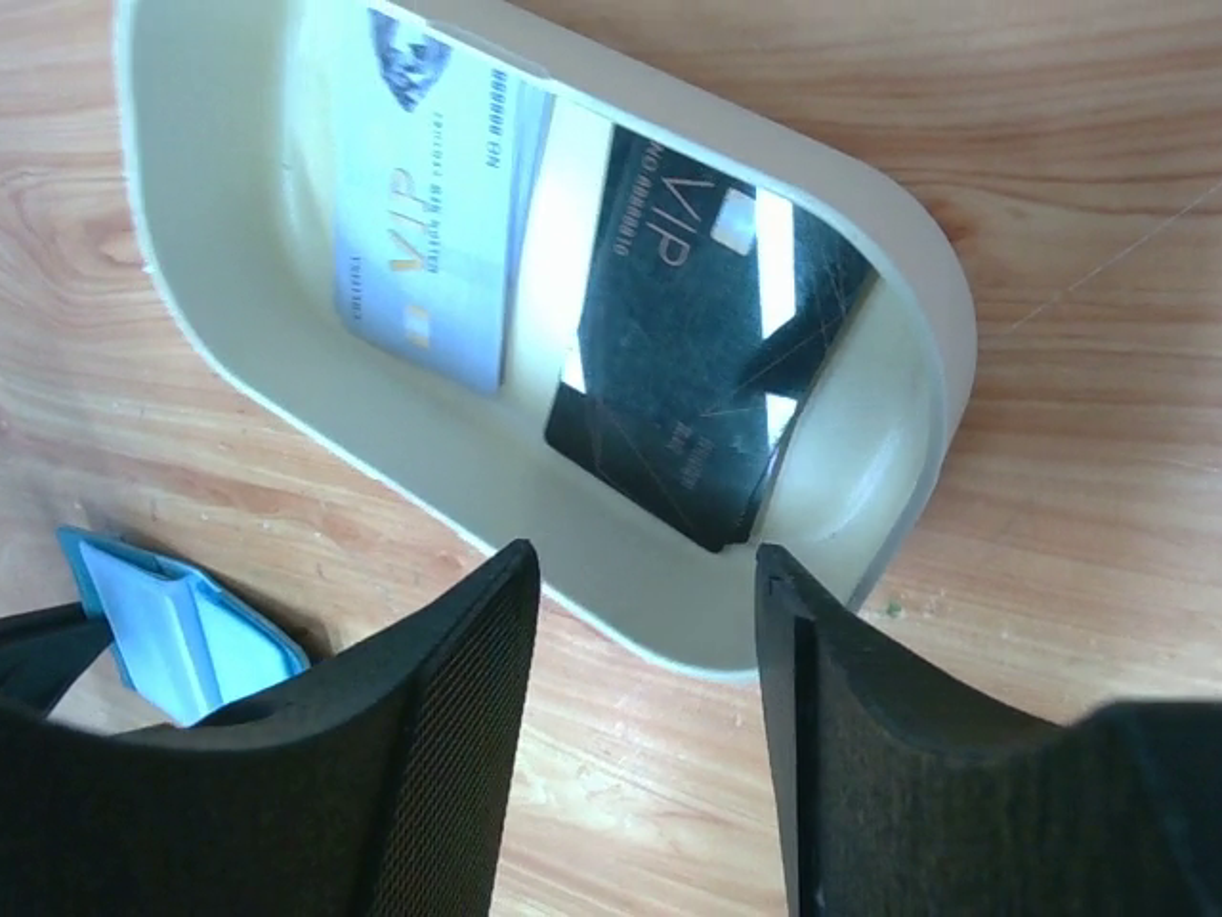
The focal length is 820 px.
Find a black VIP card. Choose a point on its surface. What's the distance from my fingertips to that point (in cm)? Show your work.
Where the fingertips would meet: pixel (646, 562), depth: about 14.9 cm
Black VIP card: pixel (730, 281), depth: about 16.5 cm
Ahead = object depth - fingertip depth = 16.5 - 14.9 = 1.6 cm
Right of the fingertips: about 1.6 cm
Down from the fingertips: about -5.4 cm
Total distance = sqrt(ahead^2 + right^2 + down^2) = sqrt(1.6^2 + 1.6^2 + (-5.4)^2) = 5.9 cm
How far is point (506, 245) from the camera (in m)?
0.188
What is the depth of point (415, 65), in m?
0.179
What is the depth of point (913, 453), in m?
0.162
